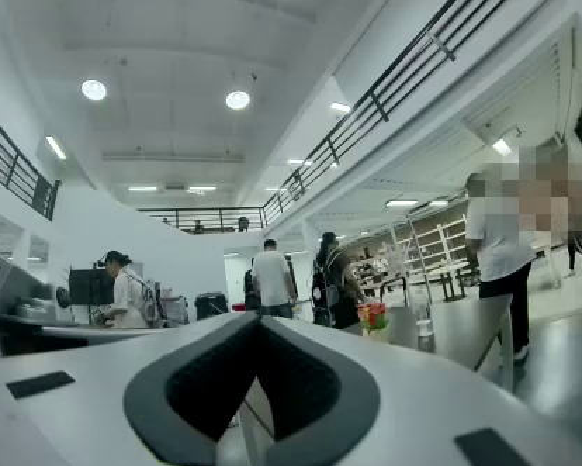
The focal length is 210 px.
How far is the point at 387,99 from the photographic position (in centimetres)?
264.9

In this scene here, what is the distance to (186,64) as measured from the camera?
315.8 cm

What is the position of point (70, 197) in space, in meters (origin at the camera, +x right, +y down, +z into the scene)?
(-4.527, -0.623, 3.022)

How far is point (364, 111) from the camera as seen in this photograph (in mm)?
3035

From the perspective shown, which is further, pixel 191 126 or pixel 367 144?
pixel 191 126

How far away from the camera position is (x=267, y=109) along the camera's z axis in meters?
4.920

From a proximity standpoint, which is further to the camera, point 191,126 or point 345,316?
point 191,126

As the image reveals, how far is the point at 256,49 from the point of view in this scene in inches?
131.86

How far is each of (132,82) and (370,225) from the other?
6.150 m

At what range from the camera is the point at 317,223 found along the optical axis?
4.828 metres

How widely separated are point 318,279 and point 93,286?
3706 millimetres

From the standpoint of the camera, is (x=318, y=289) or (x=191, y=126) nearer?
(x=318, y=289)

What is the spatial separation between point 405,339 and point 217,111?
5.531 m

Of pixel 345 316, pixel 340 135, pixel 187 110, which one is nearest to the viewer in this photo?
pixel 345 316

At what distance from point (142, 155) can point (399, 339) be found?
682.2 centimetres

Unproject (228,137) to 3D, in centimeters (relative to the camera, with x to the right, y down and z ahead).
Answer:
(-173.1, -268.9, 543.2)

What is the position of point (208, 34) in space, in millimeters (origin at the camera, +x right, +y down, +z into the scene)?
(-1425, -3642, 2760)

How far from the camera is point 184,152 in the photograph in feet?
17.991

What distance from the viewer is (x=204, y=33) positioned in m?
2.703

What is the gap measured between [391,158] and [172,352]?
3145 mm

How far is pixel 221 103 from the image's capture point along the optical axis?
14.191 ft

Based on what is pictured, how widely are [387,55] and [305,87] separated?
74.28 inches

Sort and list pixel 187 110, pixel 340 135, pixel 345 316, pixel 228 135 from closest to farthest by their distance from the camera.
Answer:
pixel 345 316
pixel 340 135
pixel 187 110
pixel 228 135
